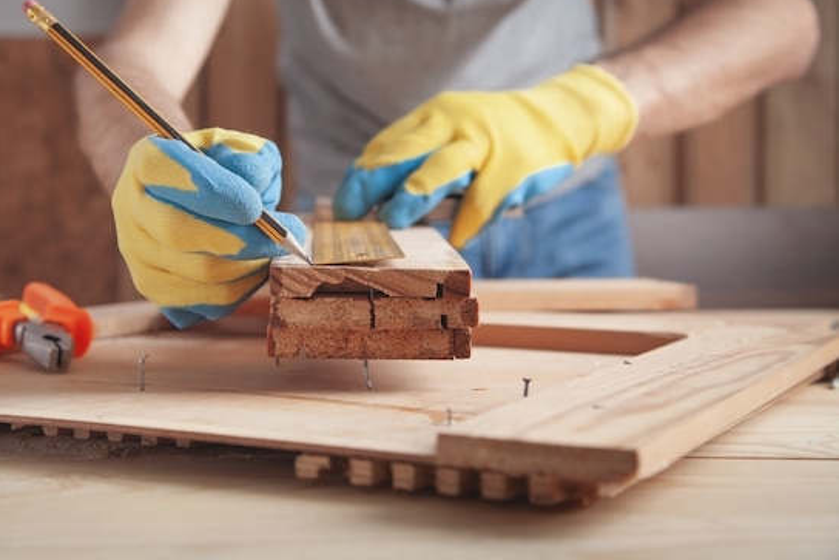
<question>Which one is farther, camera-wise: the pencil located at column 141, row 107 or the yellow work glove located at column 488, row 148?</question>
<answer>The yellow work glove.</answer>
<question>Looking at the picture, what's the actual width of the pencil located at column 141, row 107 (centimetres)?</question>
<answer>Approximately 0.7 centimeters.</answer>
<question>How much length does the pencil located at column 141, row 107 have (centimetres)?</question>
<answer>Approximately 17.5 centimeters.</answer>
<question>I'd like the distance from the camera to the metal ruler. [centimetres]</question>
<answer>Approximately 79.6 centimeters.</answer>
